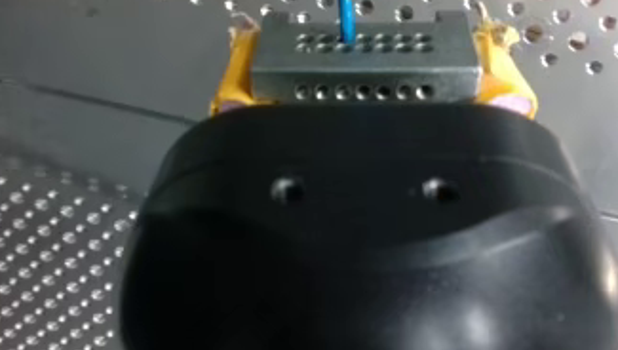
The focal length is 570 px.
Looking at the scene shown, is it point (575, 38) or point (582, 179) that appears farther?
point (582, 179)

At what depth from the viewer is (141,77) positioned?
0.332 m

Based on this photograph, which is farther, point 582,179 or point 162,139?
point 162,139

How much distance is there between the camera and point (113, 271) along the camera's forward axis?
1.302ft

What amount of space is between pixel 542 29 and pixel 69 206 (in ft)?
1.011

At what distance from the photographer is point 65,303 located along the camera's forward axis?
42.3cm

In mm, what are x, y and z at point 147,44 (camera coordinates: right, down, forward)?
(-90, -73, 323)

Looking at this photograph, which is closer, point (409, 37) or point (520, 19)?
point (409, 37)

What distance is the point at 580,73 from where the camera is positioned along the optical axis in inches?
10.06

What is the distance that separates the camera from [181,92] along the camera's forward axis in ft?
1.075

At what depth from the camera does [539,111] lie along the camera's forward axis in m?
0.268

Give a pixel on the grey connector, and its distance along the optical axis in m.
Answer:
(366, 80), 0.115 m

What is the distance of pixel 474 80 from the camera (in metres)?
0.114

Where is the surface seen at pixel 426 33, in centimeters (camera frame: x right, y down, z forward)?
(2.6, -3.1, 12.4)

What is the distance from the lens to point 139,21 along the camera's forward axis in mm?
319

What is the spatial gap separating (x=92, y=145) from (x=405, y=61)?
0.290 m

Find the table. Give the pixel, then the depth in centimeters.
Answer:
(609, 4), 24.1 centimeters

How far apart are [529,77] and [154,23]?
19.9 centimetres

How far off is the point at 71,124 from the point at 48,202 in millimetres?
63
